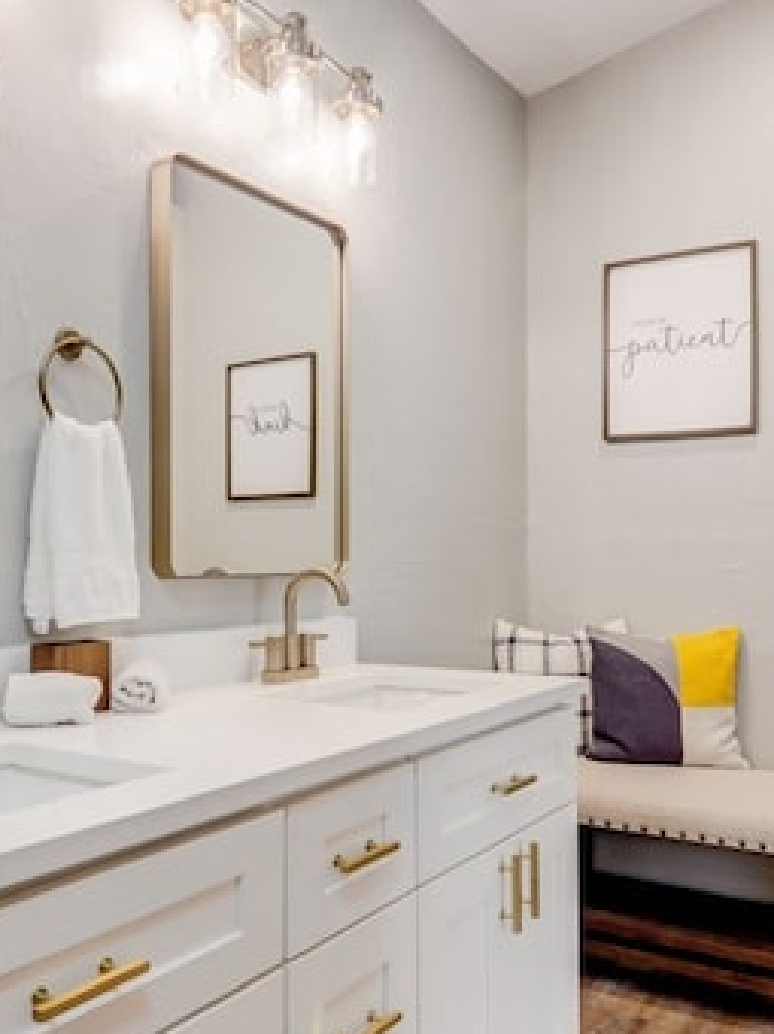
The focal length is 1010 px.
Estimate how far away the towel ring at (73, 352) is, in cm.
162.4
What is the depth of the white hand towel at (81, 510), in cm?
156.9
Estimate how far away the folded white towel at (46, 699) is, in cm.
144.2
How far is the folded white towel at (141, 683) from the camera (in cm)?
160.1
